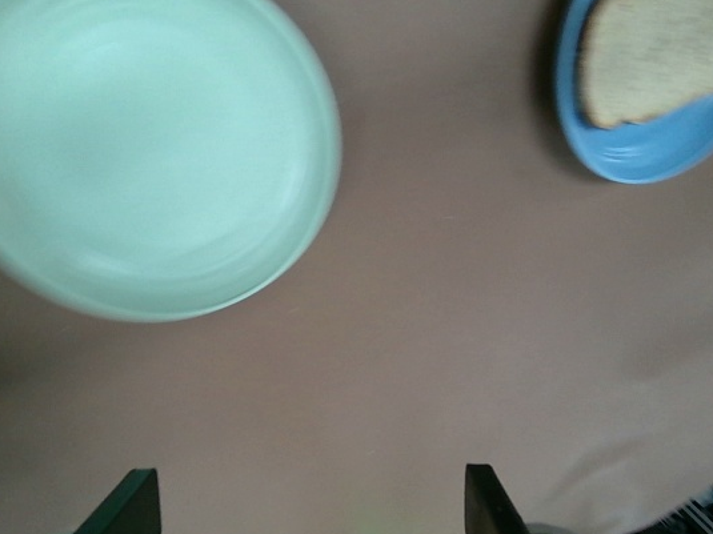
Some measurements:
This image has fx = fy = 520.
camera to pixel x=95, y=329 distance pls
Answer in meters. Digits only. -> 0.338
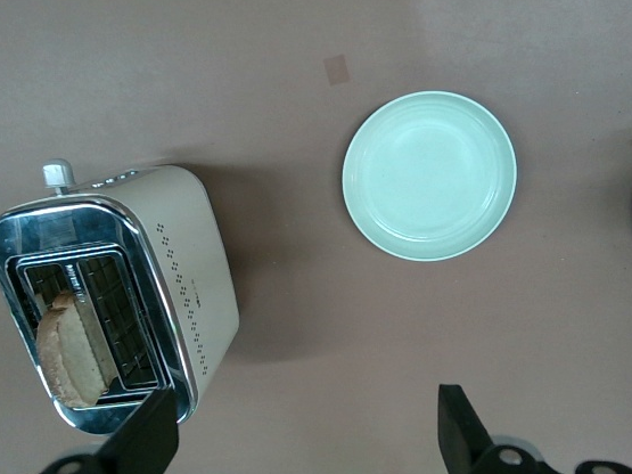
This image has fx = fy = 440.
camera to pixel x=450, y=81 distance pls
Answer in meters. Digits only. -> 0.489
